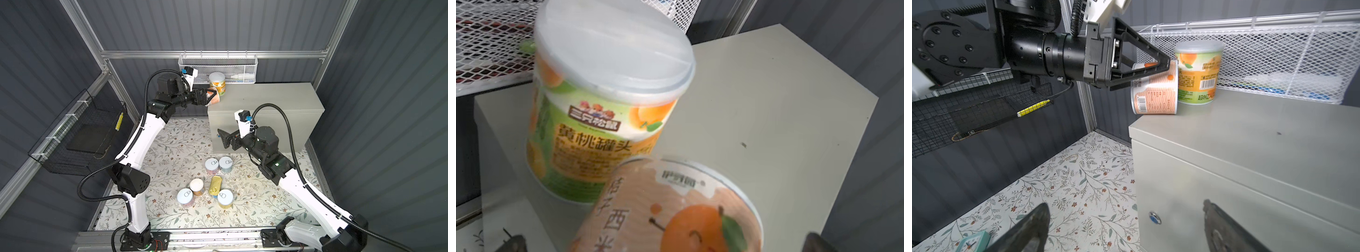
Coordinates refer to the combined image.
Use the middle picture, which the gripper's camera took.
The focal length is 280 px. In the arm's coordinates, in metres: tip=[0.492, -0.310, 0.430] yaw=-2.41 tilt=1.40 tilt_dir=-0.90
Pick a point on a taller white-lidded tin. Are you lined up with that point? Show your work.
Taller white-lidded tin: pixel (610, 49)
Going straight down, the gripper lands at: (660, 251)
Gap right in the image ≈ -0.034 m
Gap up in the image ≈ 0.057 m
Image right, in the arm's axes = (cos(yaw), sin(yaw)) = (cos(-2.41), sin(-2.41)) = (-0.744, -0.668)
Image up, in the arm's axes = (-sin(yaw), cos(yaw)) = (0.668, -0.744)
Move = gap right · image right + gap up · image up = -0.034 · (-0.744, -0.668) + 0.057 · (0.668, -0.744) = (0.063, -0.020) m
Target = tip + move = (0.492, -0.310) + (0.063, -0.020) = (0.555, -0.330) m
Length of the move = √(0.063² + (-0.020)²) = 0.066 m
Lined up (within 0.02 m)? 0.066 ≥ 0.02, so no
